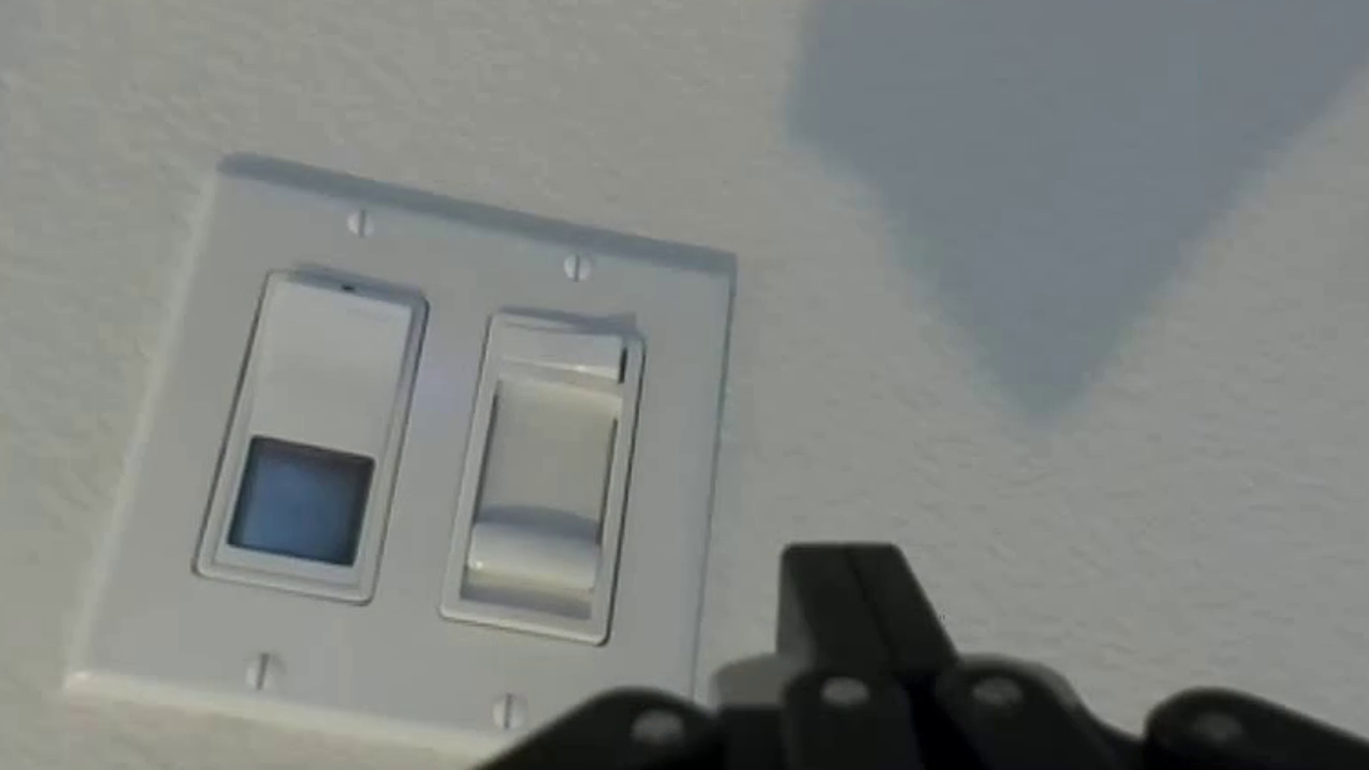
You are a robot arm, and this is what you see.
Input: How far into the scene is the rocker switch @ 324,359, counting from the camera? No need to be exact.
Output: 27 cm
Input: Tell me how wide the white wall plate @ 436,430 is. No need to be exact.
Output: 12 cm
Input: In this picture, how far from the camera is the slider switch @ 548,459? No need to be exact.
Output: 27 cm
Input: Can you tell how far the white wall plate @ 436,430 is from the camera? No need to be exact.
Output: 27 cm
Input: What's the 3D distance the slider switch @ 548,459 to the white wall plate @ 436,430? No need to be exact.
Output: 2 cm
